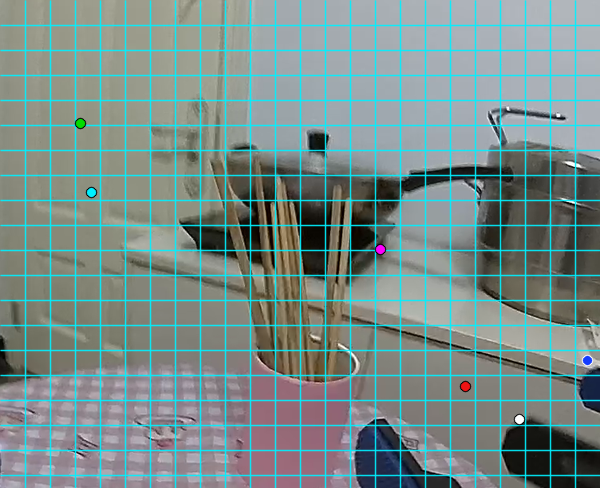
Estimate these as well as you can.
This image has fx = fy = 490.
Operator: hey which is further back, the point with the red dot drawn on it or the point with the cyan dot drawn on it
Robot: The point with the cyan dot drawn on it.
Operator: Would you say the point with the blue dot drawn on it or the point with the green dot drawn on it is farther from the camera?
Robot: The point with the green dot drawn on it.
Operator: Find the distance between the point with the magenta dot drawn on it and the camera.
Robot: 0.918 m.
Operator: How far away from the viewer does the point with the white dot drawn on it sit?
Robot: 0.545 m.
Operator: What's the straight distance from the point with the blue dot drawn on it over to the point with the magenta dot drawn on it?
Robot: 0.461 m.
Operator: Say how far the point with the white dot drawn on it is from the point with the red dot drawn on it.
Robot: 0.086 m.
